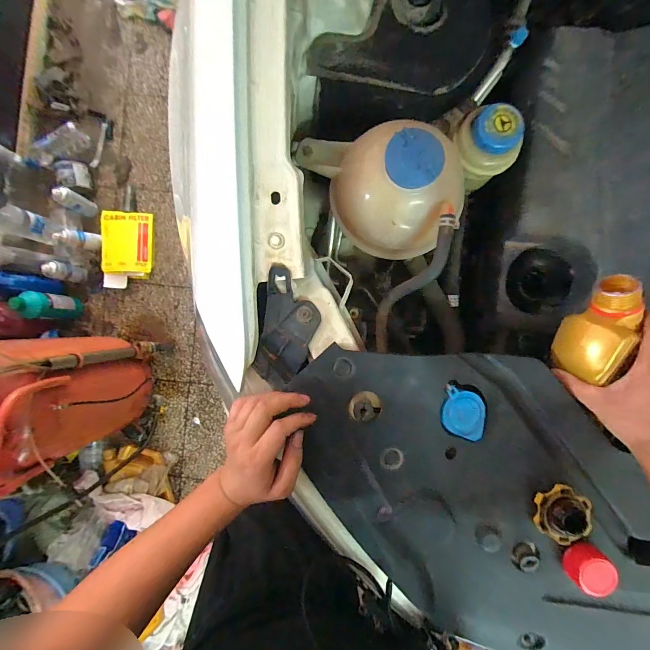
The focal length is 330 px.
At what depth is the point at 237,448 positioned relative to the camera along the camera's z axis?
0.34 meters

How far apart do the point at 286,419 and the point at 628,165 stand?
0.54m

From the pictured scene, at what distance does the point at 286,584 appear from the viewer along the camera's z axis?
0.45 m

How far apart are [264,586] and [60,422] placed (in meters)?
0.83

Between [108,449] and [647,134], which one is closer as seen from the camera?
[647,134]

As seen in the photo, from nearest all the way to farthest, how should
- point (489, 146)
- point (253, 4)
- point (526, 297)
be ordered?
point (253, 4), point (489, 146), point (526, 297)

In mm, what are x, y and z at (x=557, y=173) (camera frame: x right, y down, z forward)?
(311, -203, 448)

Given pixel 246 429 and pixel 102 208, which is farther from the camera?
pixel 102 208

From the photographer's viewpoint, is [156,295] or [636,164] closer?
[636,164]

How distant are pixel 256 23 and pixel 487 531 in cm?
61.3

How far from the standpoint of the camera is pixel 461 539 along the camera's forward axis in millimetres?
398

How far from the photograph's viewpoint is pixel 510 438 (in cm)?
39.9

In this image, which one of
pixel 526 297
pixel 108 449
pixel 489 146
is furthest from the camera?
pixel 108 449

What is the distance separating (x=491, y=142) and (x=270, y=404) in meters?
0.40

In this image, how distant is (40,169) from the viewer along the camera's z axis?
1.35m

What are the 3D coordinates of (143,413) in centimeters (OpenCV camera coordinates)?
(-72.9, 35.5, 134.0)

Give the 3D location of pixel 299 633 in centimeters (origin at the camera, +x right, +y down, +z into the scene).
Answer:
(-3.2, 38.8, 42.1)

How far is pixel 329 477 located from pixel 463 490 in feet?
0.52

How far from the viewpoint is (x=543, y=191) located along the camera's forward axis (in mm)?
451

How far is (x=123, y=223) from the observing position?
4.339 ft

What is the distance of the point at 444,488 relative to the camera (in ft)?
1.30

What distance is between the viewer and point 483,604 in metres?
0.40

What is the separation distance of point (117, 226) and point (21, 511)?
3.593 feet
